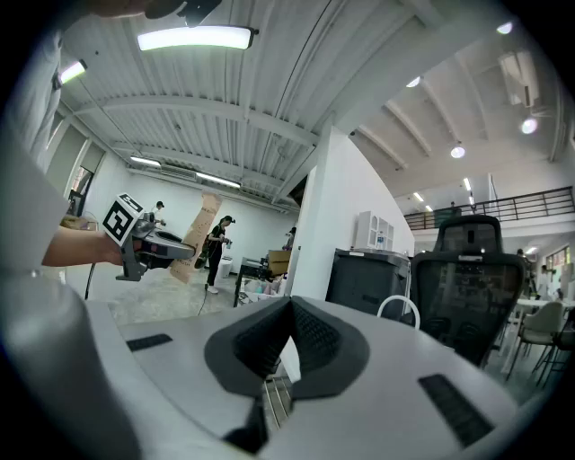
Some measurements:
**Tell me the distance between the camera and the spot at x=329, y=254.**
1.13 m.

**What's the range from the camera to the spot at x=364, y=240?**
2.19 m.

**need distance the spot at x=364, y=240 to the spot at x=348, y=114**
1.90 m.

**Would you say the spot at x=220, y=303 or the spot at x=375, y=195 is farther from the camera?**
The spot at x=375, y=195.

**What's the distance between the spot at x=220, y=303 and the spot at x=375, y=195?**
3.86 m.

